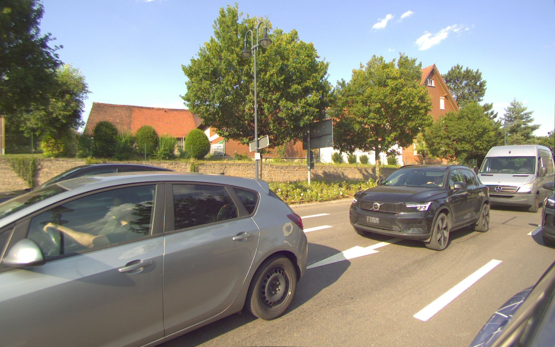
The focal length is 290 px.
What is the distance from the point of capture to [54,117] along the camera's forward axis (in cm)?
1878

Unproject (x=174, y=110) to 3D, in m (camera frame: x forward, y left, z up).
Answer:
(43.84, 15.19, 8.71)

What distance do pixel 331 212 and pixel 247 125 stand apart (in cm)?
655

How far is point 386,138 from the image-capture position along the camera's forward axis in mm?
18776

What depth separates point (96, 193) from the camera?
7.04 ft

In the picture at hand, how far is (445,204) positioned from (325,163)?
24.2m

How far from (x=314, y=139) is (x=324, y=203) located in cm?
459

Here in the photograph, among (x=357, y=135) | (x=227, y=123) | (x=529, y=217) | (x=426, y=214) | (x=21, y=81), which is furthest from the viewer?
(x=357, y=135)

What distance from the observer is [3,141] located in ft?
62.6

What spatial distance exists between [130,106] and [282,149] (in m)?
26.9

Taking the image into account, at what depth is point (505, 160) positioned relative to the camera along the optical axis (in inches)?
562

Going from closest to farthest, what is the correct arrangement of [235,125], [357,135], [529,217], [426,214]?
[426,214] → [529,217] → [235,125] → [357,135]

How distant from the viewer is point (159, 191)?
7.83 ft

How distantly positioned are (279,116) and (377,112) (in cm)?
783

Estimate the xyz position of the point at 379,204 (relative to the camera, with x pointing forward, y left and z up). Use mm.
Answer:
(5620, -2077, -650)

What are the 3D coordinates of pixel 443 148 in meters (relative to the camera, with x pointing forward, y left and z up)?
(24.68, -14.60, 1.79)

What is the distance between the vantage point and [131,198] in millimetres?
2364

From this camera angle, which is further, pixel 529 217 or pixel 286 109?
pixel 286 109

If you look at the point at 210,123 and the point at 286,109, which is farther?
the point at 210,123

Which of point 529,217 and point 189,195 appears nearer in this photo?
point 189,195

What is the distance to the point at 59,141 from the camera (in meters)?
19.7

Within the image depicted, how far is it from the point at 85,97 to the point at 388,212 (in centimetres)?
2300

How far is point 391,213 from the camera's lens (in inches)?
215
